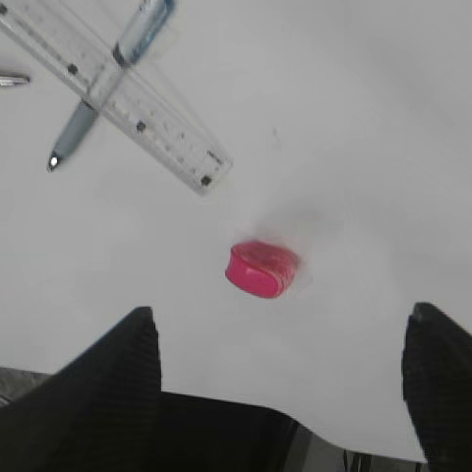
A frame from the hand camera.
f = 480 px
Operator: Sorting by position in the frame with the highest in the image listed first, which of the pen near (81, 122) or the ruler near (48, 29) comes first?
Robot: the ruler
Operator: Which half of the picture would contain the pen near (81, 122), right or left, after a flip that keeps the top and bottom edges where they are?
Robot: right
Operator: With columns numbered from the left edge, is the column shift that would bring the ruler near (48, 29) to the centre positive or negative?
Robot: positive
